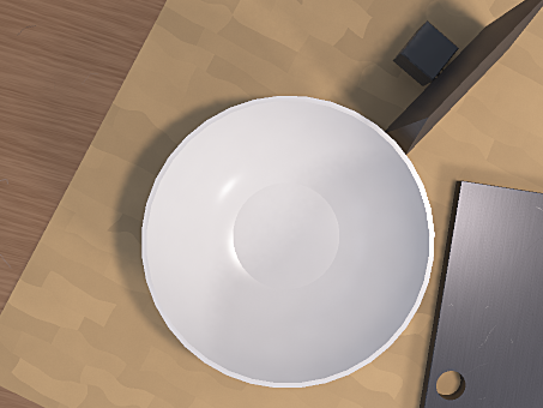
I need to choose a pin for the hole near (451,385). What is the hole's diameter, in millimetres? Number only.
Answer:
21
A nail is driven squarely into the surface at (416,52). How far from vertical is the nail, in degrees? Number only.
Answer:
0
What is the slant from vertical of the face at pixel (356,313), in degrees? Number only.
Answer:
39
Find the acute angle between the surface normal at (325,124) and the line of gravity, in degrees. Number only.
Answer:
62
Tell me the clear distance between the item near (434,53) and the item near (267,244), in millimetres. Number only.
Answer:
59
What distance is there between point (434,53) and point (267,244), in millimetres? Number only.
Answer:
167
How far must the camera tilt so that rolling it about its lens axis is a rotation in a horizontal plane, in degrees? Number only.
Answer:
2
